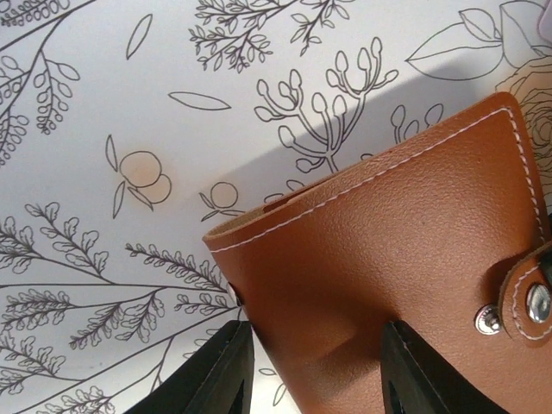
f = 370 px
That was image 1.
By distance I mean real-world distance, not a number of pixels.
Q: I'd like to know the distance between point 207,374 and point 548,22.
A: 114mm
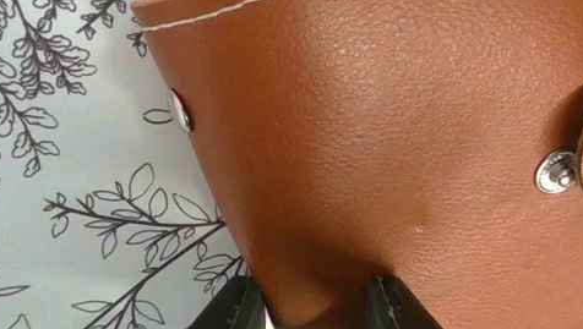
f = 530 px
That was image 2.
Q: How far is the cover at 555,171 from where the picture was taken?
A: 89mm
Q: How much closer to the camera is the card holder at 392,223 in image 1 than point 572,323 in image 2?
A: 25mm
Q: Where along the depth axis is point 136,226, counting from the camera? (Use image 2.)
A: 90mm
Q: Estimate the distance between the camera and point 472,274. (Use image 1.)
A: 88mm
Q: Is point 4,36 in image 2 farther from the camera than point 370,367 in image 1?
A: no
